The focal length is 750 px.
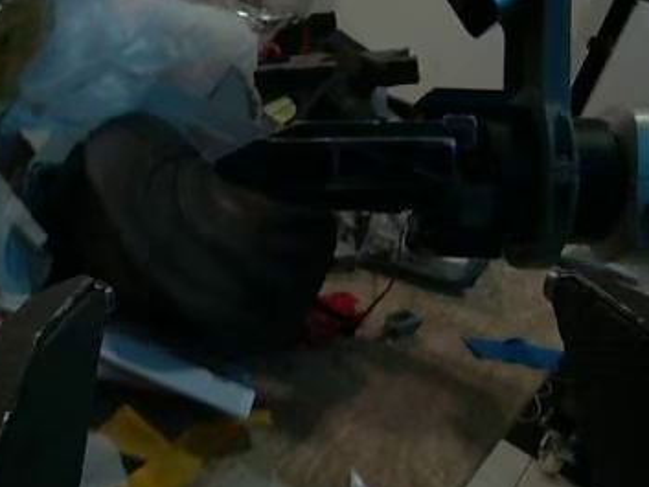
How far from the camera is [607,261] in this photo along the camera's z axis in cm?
30.2

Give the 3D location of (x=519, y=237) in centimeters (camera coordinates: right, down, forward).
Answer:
(7.1, -0.2, 27.9)

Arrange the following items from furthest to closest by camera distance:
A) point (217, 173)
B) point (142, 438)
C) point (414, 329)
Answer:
point (414, 329), point (217, 173), point (142, 438)

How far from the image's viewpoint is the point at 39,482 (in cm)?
7.7

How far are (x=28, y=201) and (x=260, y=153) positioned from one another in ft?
0.27

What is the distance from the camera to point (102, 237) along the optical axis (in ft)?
0.80

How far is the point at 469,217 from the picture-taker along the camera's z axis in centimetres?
26.9

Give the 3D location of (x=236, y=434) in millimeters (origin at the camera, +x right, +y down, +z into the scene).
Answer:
(-28, 60, 238)

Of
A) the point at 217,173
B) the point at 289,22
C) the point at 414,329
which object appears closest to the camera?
the point at 217,173

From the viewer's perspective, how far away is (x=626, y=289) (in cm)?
9.9

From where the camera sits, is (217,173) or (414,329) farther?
(414,329)

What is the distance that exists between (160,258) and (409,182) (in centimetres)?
8.8

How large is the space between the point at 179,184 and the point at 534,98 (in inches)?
5.23

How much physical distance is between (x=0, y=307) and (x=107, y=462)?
0.06 metres

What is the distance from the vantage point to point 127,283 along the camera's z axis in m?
0.24

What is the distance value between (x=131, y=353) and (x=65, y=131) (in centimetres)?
11.2

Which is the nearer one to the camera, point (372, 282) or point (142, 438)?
point (142, 438)

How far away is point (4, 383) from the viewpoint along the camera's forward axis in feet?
0.25

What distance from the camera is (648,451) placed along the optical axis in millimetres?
85

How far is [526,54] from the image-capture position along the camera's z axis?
0.922 feet

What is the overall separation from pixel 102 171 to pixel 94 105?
0.264 ft

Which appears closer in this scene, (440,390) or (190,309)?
(190,309)

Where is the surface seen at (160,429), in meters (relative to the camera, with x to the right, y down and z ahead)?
(-0.049, 0.056, 0.225)
